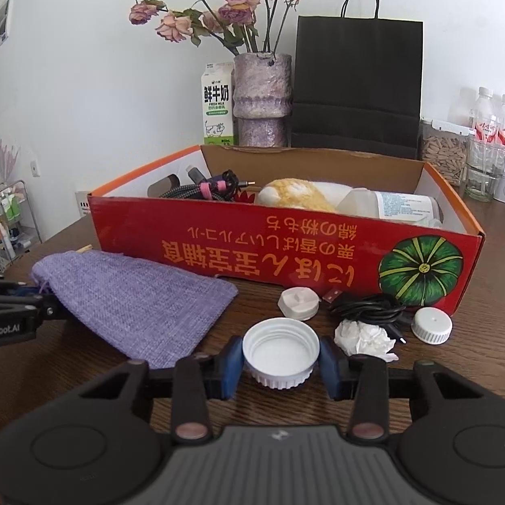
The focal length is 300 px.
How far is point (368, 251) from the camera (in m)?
0.189
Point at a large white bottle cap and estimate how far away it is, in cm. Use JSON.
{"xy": [280, 351], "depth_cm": 14.4}
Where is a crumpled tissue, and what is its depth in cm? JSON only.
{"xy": [363, 339], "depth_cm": 16.5}
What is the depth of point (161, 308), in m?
0.197
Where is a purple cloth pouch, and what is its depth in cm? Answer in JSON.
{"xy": [134, 298], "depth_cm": 19.6}
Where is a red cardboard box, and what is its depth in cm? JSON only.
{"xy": [239, 238], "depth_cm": 20.9}
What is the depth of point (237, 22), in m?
0.411
